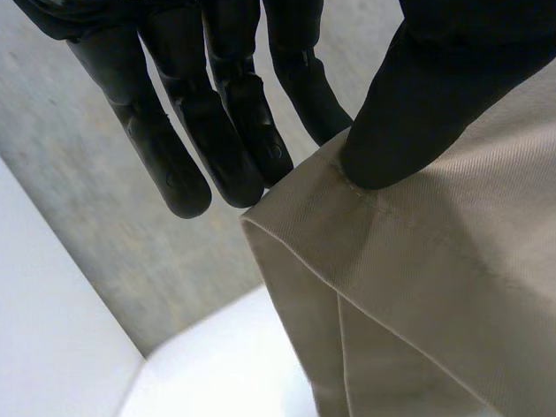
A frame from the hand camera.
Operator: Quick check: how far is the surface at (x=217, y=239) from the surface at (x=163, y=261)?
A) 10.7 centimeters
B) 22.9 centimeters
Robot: A)
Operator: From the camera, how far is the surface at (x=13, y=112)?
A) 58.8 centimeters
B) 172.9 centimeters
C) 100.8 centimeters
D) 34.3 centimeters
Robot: A)
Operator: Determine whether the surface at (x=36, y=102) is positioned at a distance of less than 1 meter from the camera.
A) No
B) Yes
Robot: B)
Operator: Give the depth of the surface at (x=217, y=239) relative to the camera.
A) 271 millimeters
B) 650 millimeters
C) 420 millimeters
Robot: B)
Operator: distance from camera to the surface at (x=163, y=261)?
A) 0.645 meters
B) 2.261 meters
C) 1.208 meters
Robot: A)
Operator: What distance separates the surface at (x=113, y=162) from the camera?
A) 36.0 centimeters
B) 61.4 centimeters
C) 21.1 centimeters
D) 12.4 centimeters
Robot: B)
